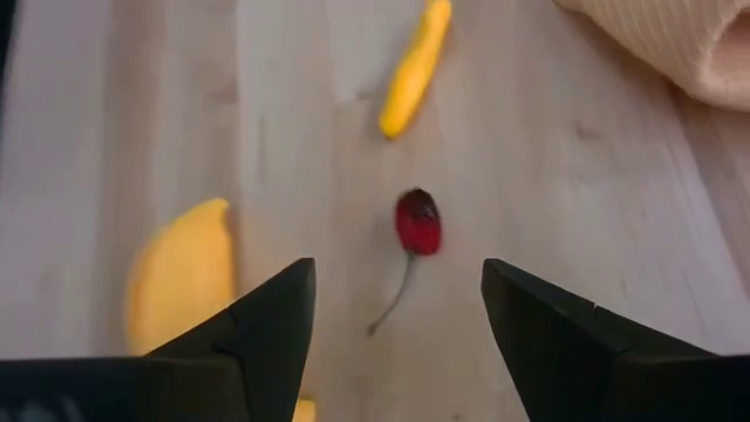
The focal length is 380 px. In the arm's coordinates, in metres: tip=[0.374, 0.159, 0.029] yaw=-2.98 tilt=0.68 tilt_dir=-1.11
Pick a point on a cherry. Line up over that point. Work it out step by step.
Cherry: pixel (417, 223)
Where the gripper would land: (422, 285)
Offset right in the picture ≈ 0.000 m
Offset up in the picture ≈ 0.020 m
Picture right, in the arm's axes = (cos(yaw), sin(yaw)) = (cos(-2.98), sin(-2.98)) = (-0.987, -0.161)
Picture up, in the arm's axes = (-sin(yaw), cos(yaw)) = (0.161, -0.987)
Move = offset right × picture right + offset up × picture up = 0.000 × (-0.987, -0.161) + 0.020 × (0.161, -0.987) = (0.003, -0.020) m
Goal = tip + move = (0.374, 0.159) + (0.003, -0.020) = (0.377, 0.139) m
Length of the move = √(0.003² + (-0.020)²) = 0.02022 m
Lined up before the move (within 0.02 m)? 0.02022 ≥ 0.02, so no
